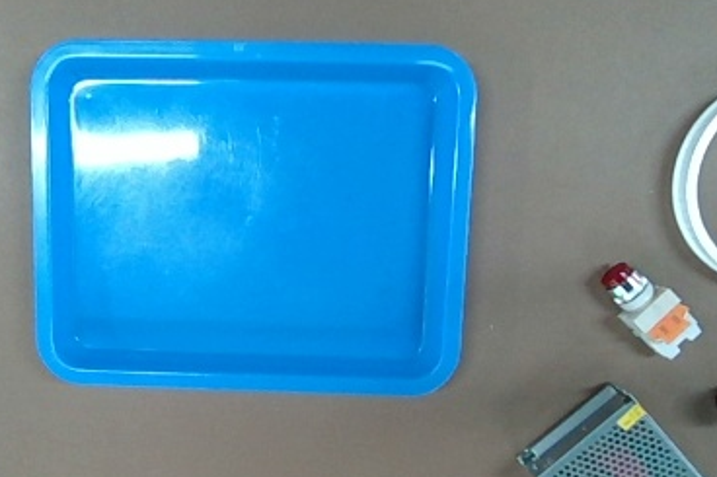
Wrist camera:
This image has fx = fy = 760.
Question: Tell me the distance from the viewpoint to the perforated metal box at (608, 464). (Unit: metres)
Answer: Looking through the camera, the perforated metal box at (608, 464) is about 0.59 metres away.

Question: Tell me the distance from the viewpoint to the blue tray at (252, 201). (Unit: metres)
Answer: Looking through the camera, the blue tray at (252, 201) is about 0.60 metres away.

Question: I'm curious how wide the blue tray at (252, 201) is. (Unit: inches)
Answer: The blue tray at (252, 201) is approximately 13 inches in width.

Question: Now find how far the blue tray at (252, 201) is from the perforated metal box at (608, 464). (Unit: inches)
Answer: Measured in 3D, the distance from the perforated metal box at (608, 464) to the blue tray at (252, 201) is 14 inches.

